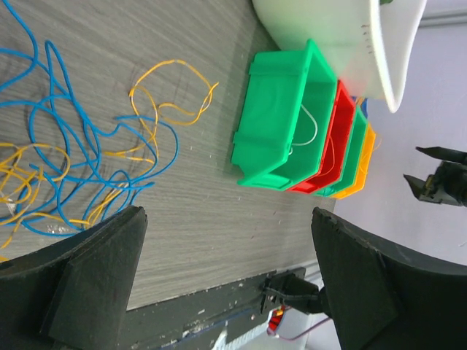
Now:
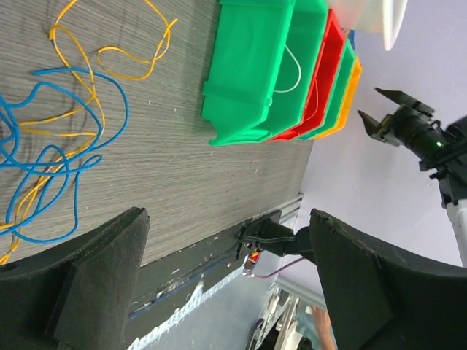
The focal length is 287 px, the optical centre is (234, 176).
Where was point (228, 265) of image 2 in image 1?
[252, 317]
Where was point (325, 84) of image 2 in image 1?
[339, 144]
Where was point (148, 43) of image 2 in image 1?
[194, 103]
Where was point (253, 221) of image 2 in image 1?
[277, 274]
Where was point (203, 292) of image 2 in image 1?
[226, 342]
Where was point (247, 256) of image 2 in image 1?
[271, 312]
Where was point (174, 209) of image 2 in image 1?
[204, 246]
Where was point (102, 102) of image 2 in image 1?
[157, 143]
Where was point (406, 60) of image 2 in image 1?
[418, 126]
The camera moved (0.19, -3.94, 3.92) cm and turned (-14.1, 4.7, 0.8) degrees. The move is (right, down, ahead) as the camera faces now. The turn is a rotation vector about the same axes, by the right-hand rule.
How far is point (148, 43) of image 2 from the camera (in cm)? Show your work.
Same point in image 1: (194, 103)
Lens distortion: small
With the camera's turn undone = (194, 103) rotated by (14.1, -4.7, -0.8) degrees = (162, 20)
Shift in y = 20 − 43 = -23 px
Pixels from centre = 20 − 176 = -156 px
Depth = (focal length × move down − pixels from centre × move ahead) / shift = (287 × (-3.94) − (-156) × 3.92) / (-23) = (-1130.78 − (-611.52)) / (-23) = -519.26 / (-23) = 22.6 cm
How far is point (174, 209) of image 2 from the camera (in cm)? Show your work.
Same point in image 1: (204, 246)
Lens distortion: small
With the camera's turn undone = (204, 246) rotated by (14.1, -4.7, -0.8) degrees = (182, 175)
Shift in y = 175 − 209 = -34 px
Pixels from centre = 175 − 176 = -1 px
Depth = (focal length × move down − pixels from centre × move ahead) / shift = (287 × (-3.94) − (-1) × 3.92) / (-34) = (-1130.78 − (-3.92)) / (-34) = -1126.86 / (-34) = 33.1 cm
